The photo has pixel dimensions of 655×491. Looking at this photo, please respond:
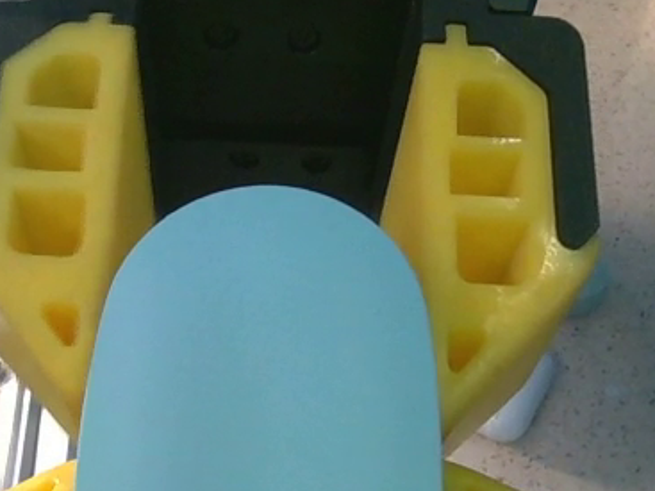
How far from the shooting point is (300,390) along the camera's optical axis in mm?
77

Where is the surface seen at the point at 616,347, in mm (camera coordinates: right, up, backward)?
(160, -57, -405)

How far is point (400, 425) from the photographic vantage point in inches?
2.99

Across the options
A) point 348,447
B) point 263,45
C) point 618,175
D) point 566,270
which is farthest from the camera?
point 618,175

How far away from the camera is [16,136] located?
9.9 centimetres

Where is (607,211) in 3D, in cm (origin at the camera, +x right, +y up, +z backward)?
(17.6, 2.2, -46.2)

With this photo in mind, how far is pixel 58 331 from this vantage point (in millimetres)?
91

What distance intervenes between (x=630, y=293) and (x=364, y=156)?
0.321 metres

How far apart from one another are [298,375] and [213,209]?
2.5 centimetres

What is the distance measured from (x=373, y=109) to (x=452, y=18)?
35 millimetres

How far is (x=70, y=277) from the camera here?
91 millimetres

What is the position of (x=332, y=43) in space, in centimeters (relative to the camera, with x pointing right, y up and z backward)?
(0.1, 3.9, -13.7)

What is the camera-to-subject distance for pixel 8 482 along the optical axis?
15.61 inches

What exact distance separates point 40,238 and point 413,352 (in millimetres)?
56

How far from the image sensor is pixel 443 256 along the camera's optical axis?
0.098 m

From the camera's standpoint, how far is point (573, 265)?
99mm

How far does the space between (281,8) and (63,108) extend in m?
0.049

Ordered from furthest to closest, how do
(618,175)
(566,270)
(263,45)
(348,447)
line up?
(618,175)
(263,45)
(566,270)
(348,447)

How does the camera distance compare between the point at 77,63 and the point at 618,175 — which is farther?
the point at 618,175

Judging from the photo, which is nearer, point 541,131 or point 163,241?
point 163,241

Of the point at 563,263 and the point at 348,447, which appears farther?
the point at 563,263

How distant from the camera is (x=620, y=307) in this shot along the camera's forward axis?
1.379ft
